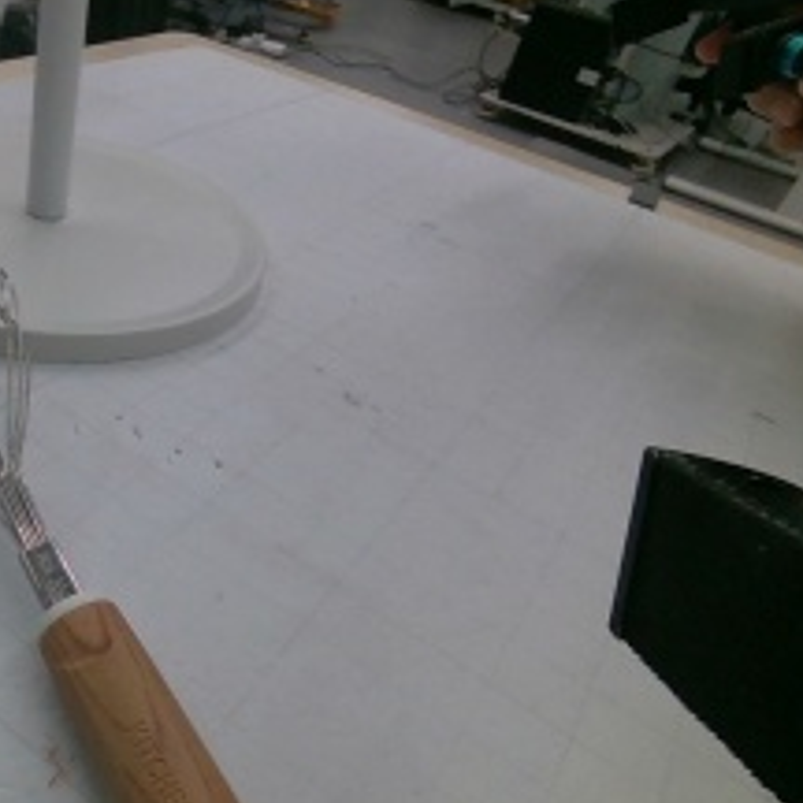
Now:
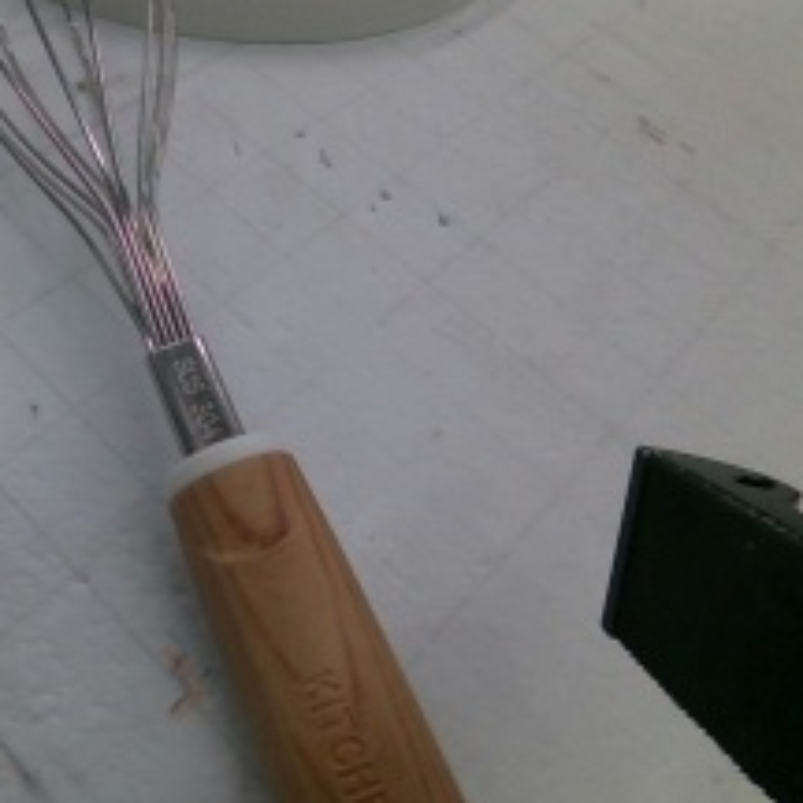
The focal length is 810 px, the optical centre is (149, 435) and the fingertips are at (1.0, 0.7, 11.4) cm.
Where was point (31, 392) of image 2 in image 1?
out of view
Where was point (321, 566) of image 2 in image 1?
[133, 660]
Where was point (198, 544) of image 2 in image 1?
[57, 662]
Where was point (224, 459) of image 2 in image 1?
[70, 607]
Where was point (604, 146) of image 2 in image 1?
[321, 411]
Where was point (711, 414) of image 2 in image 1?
[401, 568]
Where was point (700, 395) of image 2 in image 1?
[393, 557]
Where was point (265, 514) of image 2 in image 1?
[97, 635]
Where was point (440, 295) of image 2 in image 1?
[218, 510]
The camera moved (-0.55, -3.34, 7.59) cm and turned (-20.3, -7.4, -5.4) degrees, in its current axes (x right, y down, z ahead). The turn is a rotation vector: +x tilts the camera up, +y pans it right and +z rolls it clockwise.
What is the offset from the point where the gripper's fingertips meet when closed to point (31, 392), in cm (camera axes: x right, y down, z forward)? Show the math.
In image 1: out of view, so can't triangulate
Depth ≈ 15.0 cm
Right of the camera = (x - centre x) · depth / focal length = (31 - 149) · 15.0 / 810 = -2.2 cm
Down from the camera = (y - centre y) · depth / focal length = (392 - 435) · 15.0 / 810 = -0.8 cm
From the fingertips = (right, down, depth) - fingertips = (-2.2, -0.8, 15.0) - (1.0, 0.7, 11.4) = (-3.2, -1.5, 3.6) cm
Between the fingers? no
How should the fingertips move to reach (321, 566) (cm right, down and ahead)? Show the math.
In image 1: (133, 660)
Lens distortion: small
With the camera's turn undone = (133, 660) rotated by (20.3, 7.4, 5.4) degrees = (231, 370)
Shift in y = 370 - 566 = -196 px
Pixels from centre = 370 - 435 = -65 px
Depth = (focal length · move down - pixels from centre · move ahead) / shift = (810 · (-3.34) - (-65) · 7.59) / (-196) = (-2705.4 - (-493.35)) / (-196) = -2212.05 / (-196) = 11.3 cm
Right of the camera = (x - centre x) · depth / focal length = (321 - 149) · 11.3 / 810 = 2.4 cm
Down from the camera = (y - centre y) · depth / focal length = (566 - 435) · 11.3 / 810 = 1.8 cm
From the fingertips = (right, down, depth) - fingertips = (2.4, 1.8, 11.3) - (1.0, 0.7, 11.4) = (1.4, 1.1, -0.1) cm
Between the fingers? maybe
